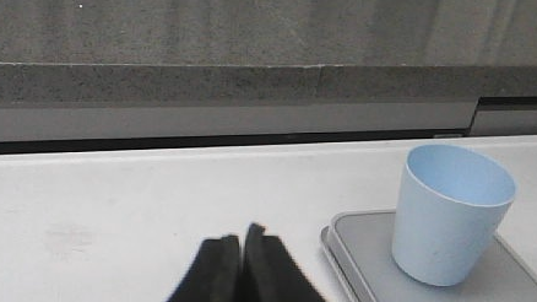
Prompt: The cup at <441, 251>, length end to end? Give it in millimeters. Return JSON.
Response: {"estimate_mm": 102}

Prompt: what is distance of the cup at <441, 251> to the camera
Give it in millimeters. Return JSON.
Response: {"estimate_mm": 414}

